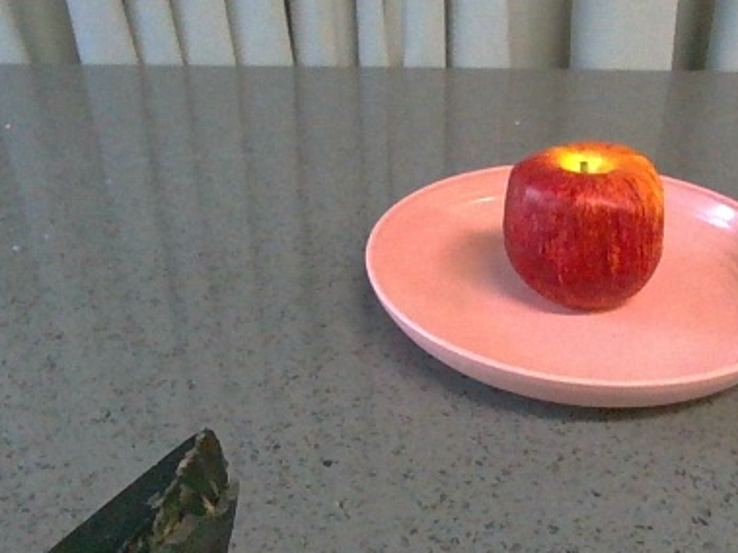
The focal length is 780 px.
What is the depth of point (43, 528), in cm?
23.8
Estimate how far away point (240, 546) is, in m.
0.234
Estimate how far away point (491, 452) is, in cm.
27.1
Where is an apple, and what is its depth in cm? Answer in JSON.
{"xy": [583, 203], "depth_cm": 30.8}
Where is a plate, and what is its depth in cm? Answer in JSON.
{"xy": [731, 296], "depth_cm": 35.2}
